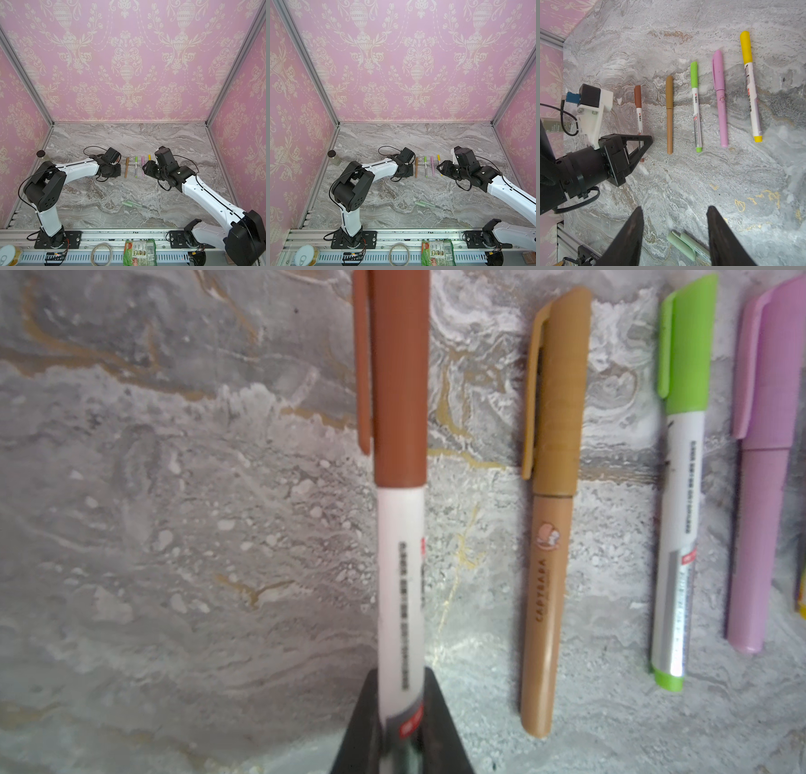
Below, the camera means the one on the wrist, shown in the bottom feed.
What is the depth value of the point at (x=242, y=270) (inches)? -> 3.1 inches.
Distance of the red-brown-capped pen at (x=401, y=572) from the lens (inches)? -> 2.4 inches.
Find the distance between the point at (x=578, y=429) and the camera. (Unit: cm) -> 9.4 centimeters.
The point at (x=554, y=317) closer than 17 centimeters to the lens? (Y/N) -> Y.
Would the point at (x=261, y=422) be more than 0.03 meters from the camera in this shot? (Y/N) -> Y.
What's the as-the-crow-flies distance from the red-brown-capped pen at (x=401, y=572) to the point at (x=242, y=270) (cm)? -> 8.4 centimeters.
